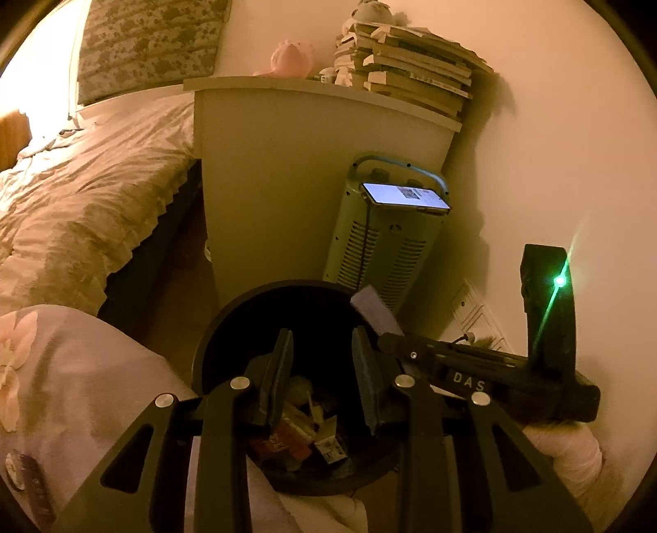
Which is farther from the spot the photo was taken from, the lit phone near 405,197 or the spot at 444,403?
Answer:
the lit phone near 405,197
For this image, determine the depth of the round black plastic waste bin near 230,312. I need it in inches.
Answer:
11.7 inches
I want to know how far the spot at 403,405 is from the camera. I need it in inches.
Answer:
2.7 inches
